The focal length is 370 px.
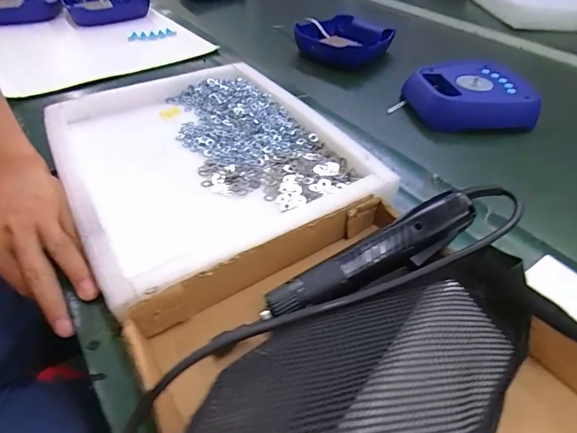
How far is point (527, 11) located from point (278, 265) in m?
1.14

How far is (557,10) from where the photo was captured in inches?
40.66

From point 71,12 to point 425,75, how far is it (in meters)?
0.76

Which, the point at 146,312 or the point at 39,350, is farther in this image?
the point at 39,350

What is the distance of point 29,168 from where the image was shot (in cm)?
38.1

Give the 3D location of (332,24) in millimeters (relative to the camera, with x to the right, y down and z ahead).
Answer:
(86, -379, 731)

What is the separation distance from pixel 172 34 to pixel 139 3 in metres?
0.18

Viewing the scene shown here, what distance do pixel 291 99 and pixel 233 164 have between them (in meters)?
0.14

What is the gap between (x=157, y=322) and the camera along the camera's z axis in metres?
0.28

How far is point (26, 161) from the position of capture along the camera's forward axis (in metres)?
0.38

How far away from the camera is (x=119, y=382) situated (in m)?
0.27

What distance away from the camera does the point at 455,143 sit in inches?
20.65

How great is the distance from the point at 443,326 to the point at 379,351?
0.05 metres

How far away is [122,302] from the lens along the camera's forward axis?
272mm

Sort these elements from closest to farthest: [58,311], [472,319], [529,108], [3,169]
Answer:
[472,319] < [58,311] < [3,169] < [529,108]

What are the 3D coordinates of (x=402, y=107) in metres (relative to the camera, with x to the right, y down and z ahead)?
(0.180, -0.171, 0.583)

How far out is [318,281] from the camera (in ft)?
0.94

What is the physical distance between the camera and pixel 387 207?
0.37 metres

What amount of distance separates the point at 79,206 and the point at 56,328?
0.349 feet

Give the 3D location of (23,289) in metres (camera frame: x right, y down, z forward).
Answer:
(-0.244, 0.068, 0.340)

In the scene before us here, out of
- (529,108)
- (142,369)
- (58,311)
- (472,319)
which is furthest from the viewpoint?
(529,108)

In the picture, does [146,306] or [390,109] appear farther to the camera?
[390,109]
